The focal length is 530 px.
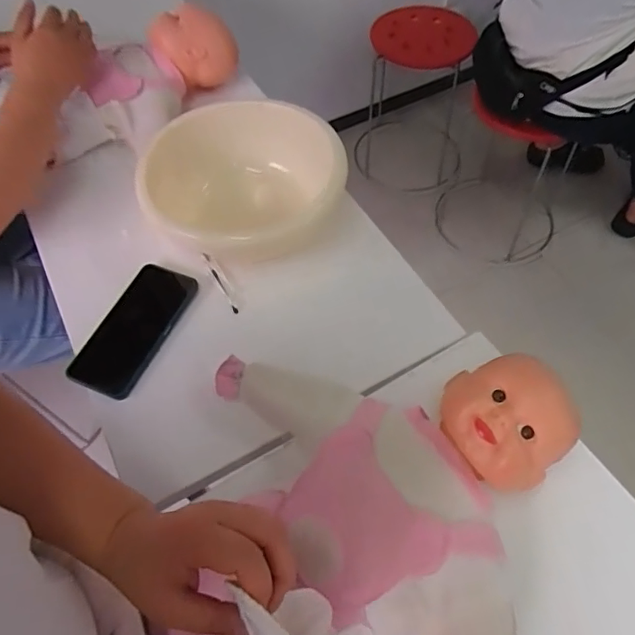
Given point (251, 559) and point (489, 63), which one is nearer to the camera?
point (251, 559)

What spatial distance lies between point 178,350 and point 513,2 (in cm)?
112.3

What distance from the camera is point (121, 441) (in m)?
0.554

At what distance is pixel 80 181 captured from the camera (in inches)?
30.94

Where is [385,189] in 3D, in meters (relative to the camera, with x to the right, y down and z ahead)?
(0.229, -0.430, 1.756)

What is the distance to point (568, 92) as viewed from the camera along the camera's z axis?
1128mm

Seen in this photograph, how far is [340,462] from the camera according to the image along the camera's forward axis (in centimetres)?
44.5

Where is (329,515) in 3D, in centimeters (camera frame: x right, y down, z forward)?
(1.0, 15.5, 41.2)

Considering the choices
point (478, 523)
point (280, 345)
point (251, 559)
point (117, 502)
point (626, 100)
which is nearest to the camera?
point (251, 559)

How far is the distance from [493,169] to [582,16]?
2.118 feet

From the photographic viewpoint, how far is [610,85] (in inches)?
43.71

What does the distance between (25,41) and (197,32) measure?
23.0 centimetres

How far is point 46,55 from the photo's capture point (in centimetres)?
68.6

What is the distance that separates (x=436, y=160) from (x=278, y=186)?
1.186m

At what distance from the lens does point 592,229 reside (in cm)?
168.9

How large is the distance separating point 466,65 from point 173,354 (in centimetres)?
177.5

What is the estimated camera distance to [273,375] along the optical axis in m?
0.533

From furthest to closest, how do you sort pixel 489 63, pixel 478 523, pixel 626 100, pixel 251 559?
pixel 489 63 → pixel 626 100 → pixel 478 523 → pixel 251 559

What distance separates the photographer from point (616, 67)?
108.9cm

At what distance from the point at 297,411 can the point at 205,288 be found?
202 mm

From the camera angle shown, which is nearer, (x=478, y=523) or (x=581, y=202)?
(x=478, y=523)

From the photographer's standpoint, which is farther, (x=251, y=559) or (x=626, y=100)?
(x=626, y=100)

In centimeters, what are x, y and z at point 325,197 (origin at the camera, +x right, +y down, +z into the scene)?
(1.0, -16.0, 70.2)
